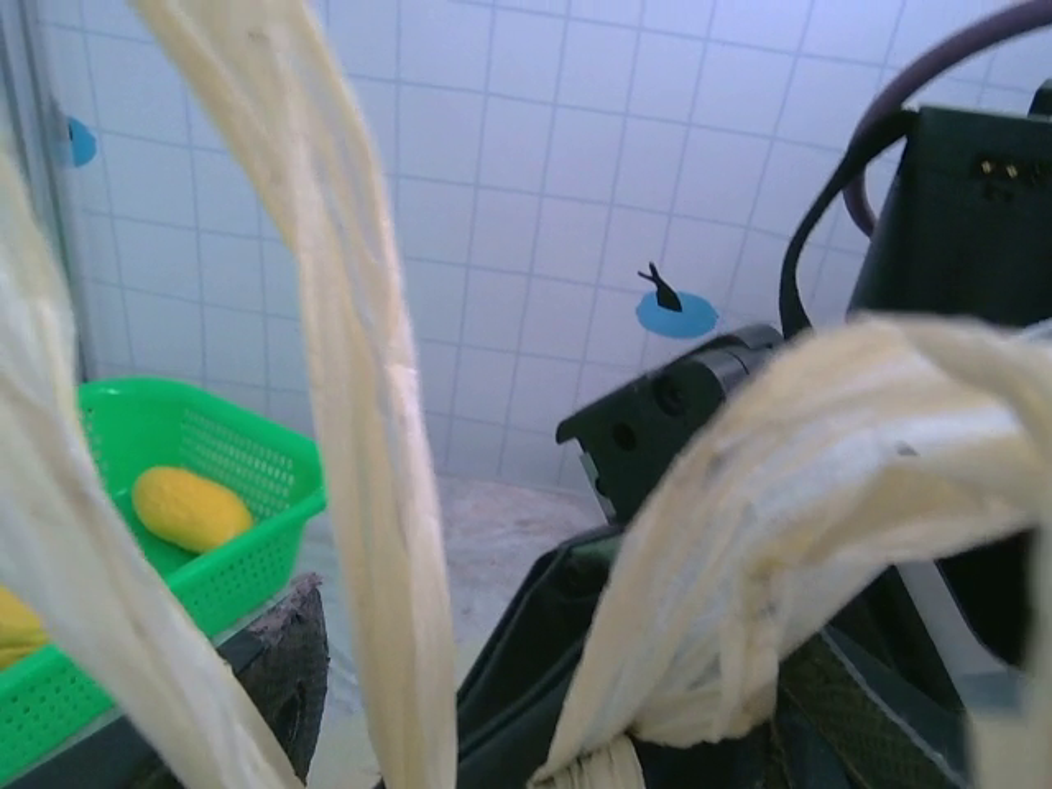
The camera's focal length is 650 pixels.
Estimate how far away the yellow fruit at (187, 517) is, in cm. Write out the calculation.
True span: about 5.3 cm
Edges: (176, 545), (204, 478)
Span in pixels = sqrt((204 - 176)^2 + (545 - 478)^2) = 73 px
Depth = focal length * true span / span in pixels = 650 * 5.3 / 73 = 47.2 cm
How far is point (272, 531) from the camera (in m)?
0.407
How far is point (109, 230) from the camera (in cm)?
68.2
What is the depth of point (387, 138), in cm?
62.3
